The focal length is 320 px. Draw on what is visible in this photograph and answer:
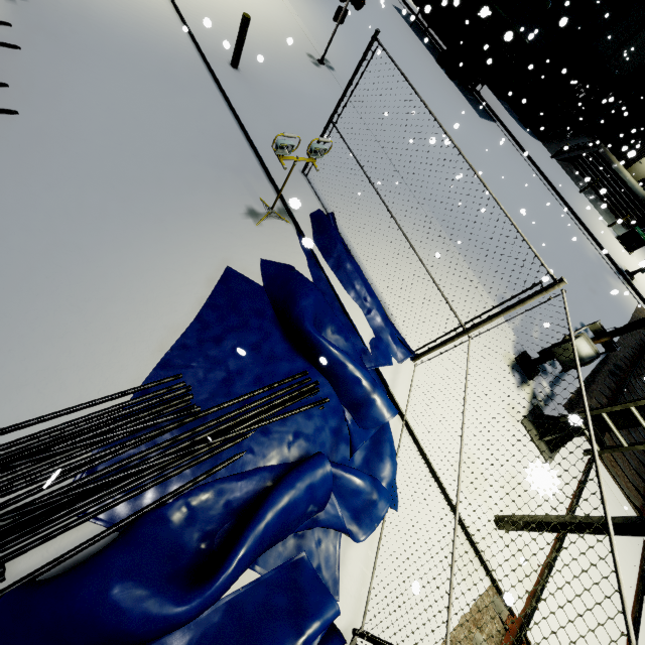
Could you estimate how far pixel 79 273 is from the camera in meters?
4.54

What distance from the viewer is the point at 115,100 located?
6.32 metres

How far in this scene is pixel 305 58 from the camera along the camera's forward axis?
11023 mm

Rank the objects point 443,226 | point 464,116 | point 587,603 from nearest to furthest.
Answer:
1. point 587,603
2. point 443,226
3. point 464,116

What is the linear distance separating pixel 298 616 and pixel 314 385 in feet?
9.18

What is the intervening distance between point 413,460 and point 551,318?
9.24 meters

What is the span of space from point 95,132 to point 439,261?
27.3ft

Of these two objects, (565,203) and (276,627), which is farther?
(565,203)

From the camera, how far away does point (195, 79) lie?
25.7ft

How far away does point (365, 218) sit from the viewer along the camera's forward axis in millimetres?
8359

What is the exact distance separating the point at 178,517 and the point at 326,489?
6.06 ft

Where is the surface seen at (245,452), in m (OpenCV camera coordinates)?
(-1.05, 1.76, 4.38)

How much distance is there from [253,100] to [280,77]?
206cm

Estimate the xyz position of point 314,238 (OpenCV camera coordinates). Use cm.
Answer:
(-16, -183, 703)

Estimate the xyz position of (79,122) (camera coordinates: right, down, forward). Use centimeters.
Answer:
(-428, -352, 568)

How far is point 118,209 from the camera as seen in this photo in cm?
528

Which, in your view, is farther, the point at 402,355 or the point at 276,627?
the point at 402,355

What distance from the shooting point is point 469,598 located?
203 inches

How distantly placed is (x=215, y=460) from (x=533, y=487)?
3804 mm

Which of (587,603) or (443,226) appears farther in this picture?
(443,226)

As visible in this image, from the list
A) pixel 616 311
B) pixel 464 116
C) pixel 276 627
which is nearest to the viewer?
pixel 276 627

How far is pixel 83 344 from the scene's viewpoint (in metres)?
4.17

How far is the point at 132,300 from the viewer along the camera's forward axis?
4.72 meters
